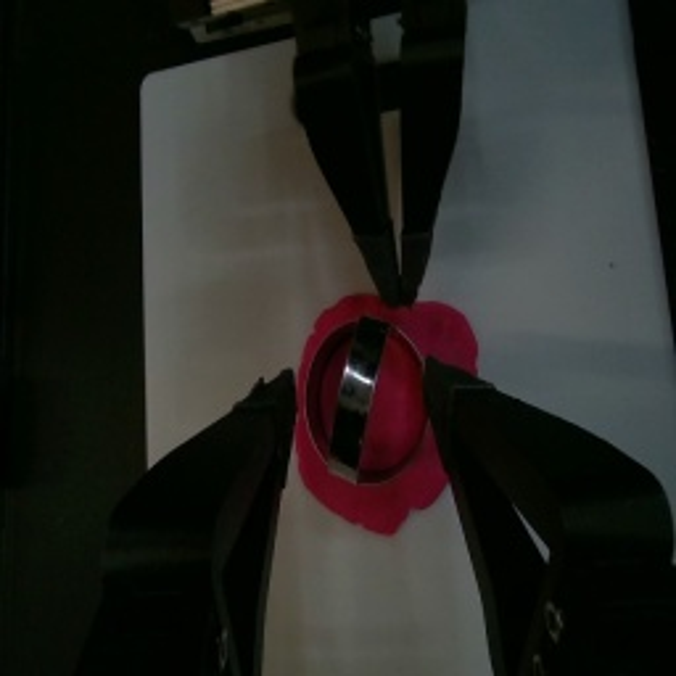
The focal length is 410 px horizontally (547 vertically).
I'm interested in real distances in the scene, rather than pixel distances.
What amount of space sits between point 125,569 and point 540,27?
0.264 meters

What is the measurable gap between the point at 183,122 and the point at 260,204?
67 millimetres

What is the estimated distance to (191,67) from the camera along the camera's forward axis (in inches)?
10.12

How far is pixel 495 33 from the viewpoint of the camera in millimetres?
227

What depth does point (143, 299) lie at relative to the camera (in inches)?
9.76

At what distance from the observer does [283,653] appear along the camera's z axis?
0.703ft

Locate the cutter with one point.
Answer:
(368,392)

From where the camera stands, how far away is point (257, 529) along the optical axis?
0.364ft

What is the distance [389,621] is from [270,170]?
0.195m

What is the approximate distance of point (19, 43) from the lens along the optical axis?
282 mm

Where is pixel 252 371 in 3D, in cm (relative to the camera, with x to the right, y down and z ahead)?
(-4.7, 1.3, 23.2)

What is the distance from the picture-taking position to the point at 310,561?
8.53 inches

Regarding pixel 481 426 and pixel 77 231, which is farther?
pixel 77 231

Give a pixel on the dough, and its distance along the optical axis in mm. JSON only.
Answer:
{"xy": [400, 489], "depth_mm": 206}

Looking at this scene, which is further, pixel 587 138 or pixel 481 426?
pixel 587 138

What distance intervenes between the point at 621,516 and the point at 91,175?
299 mm

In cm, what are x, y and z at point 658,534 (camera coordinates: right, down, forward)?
(5.5, 2.5, 7.0)

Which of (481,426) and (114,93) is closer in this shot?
(481,426)

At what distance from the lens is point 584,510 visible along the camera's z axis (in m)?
0.070
